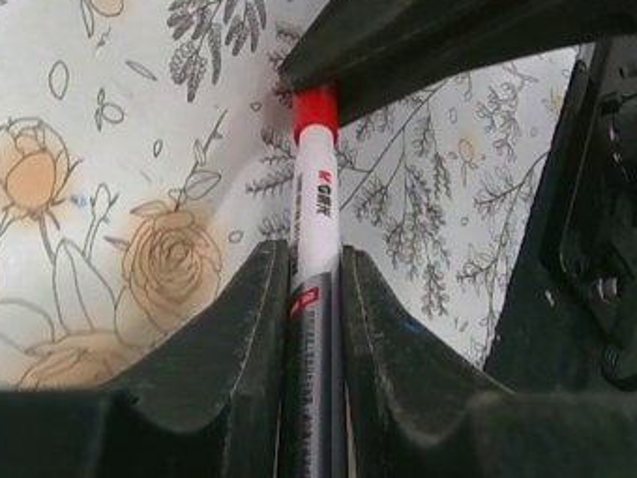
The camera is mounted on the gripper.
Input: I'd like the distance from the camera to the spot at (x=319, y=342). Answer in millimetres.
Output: It's 120 millimetres away.
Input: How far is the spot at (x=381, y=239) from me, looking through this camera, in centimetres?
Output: Close to 22.7 centimetres.
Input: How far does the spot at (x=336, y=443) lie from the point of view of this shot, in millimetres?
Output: Looks like 105 millimetres.
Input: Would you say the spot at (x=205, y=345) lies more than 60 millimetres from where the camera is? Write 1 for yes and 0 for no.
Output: 1
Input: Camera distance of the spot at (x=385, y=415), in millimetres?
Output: Maybe 69 millimetres.
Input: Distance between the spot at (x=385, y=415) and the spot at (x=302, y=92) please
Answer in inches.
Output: About 5.1 inches apart.
